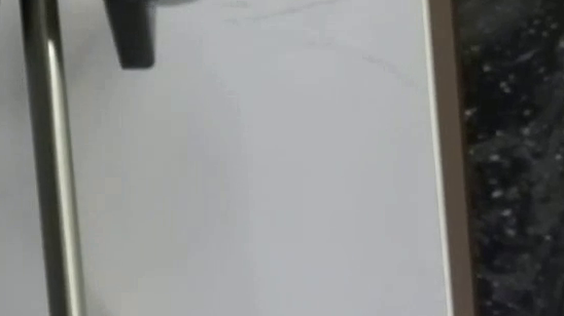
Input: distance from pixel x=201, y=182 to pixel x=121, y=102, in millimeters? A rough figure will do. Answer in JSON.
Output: {"estimate_mm": 28}
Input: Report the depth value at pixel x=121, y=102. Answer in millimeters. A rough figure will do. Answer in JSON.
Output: {"estimate_mm": 185}
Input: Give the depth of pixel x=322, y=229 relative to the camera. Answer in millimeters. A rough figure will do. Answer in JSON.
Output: {"estimate_mm": 185}
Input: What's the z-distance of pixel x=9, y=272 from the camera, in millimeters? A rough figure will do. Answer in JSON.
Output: {"estimate_mm": 191}
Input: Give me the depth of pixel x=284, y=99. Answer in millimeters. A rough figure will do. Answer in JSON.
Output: {"estimate_mm": 182}
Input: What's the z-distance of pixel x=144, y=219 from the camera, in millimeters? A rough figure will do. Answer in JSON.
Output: {"estimate_mm": 189}
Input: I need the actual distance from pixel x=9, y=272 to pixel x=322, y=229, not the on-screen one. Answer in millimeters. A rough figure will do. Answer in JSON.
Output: {"estimate_mm": 81}
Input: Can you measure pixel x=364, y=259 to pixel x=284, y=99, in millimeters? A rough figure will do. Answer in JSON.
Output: {"estimate_mm": 42}
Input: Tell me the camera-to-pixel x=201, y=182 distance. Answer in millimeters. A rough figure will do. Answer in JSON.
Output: {"estimate_mm": 187}
